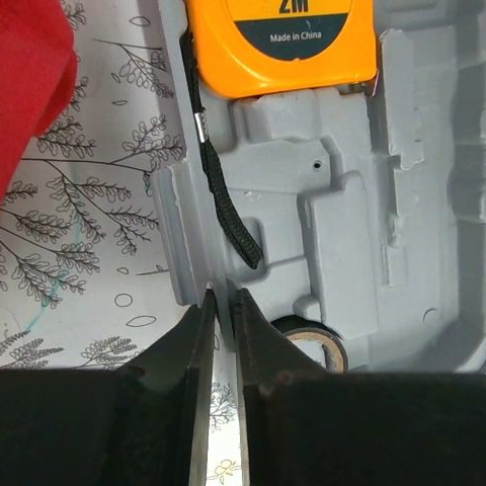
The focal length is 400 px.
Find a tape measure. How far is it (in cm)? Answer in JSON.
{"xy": [257, 46], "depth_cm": 11.8}
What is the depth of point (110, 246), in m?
0.145
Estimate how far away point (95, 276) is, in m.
0.146
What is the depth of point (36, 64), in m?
0.102
